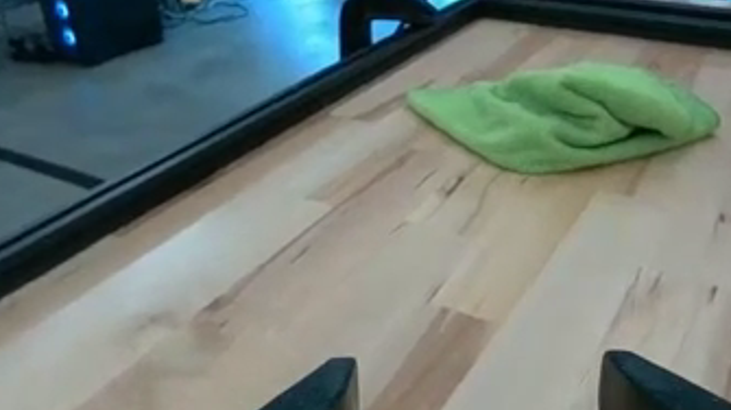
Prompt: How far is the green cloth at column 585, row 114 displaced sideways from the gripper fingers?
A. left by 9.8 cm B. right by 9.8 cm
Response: B. right by 9.8 cm

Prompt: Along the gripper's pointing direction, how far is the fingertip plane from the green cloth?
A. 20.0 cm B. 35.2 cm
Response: B. 35.2 cm

